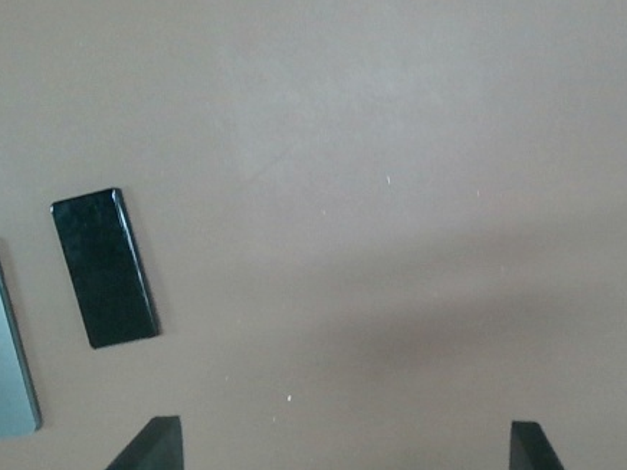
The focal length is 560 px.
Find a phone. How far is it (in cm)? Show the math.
Pixel: (92, 222)
Edge pixels: (85, 196), (126, 341)
Size in pixels = √((126 − 85)² + (341 − 196)²) = 151 px
Real size ≈ 15.5 cm
Distance = focal length × real size / size in pixels = 560 × 15.5 / 151 = 57.5 cm
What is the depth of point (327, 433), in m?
0.588
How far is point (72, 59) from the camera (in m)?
0.546
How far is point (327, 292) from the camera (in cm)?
56.9
